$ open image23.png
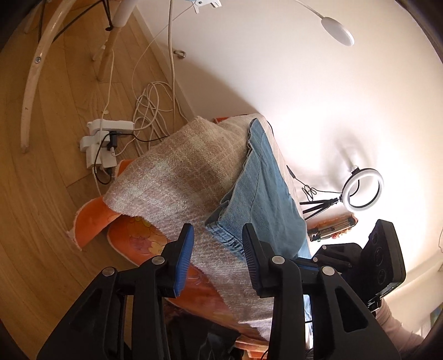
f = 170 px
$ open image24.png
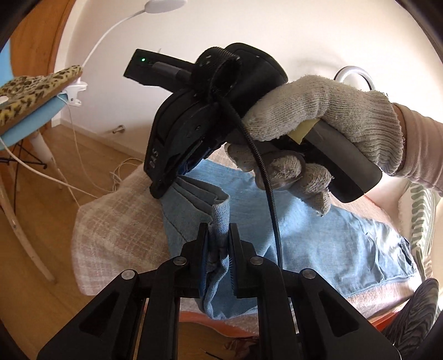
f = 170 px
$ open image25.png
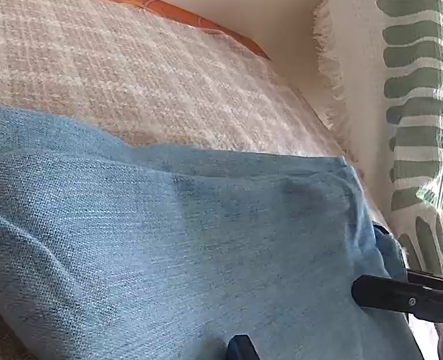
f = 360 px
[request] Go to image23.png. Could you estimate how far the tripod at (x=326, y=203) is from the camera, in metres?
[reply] 0.698 m.
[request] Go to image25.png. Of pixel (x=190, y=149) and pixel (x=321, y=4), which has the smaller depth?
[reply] Pixel (x=190, y=149).
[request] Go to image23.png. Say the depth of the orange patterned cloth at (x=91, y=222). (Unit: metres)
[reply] 0.225 m.
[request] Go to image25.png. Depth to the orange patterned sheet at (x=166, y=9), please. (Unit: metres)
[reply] 0.438 m.
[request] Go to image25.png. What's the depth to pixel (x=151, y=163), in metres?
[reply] 0.125 m.
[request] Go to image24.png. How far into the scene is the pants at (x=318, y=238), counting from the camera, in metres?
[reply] 0.228 m.
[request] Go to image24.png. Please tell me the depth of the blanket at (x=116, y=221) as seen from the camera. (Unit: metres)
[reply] 0.155 m.
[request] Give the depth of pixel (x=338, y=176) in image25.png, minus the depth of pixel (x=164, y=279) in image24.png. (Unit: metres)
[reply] 0.162 m.
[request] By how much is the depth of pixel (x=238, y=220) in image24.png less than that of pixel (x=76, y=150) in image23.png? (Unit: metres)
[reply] 0.102 m.
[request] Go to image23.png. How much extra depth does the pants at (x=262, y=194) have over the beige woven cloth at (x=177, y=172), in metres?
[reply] 0.041 m.
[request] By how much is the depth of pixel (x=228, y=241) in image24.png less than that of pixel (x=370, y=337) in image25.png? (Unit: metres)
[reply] 0.076 m.
